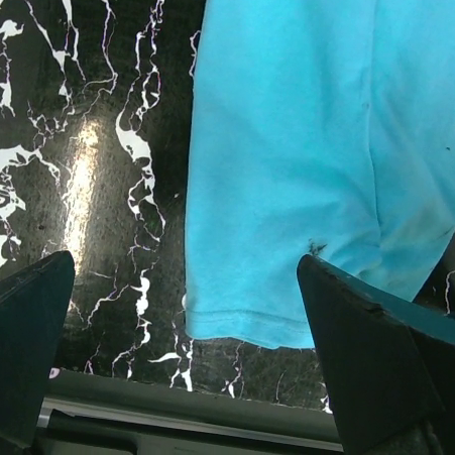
Tell me whether the grey-blue garment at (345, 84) is left or right of the end effector. -> I'd say right.
Looking down the gripper's axis, how far ahead of the tips is the grey-blue garment? -> Roughly 139 mm ahead of the tips.
